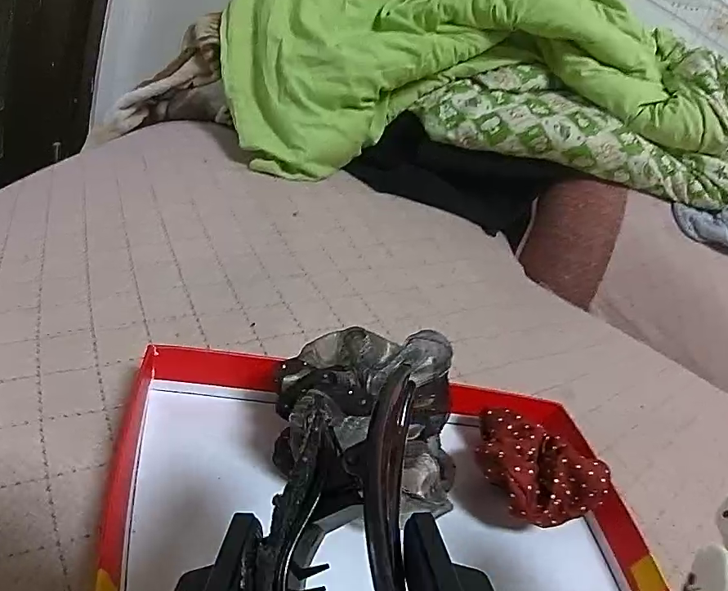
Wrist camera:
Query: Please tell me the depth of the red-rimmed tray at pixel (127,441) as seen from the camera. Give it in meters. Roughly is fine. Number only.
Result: 0.18
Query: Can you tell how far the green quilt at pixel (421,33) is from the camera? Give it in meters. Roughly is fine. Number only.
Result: 0.58
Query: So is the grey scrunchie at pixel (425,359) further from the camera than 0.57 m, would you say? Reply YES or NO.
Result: NO
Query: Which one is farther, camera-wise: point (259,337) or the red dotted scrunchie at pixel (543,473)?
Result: point (259,337)
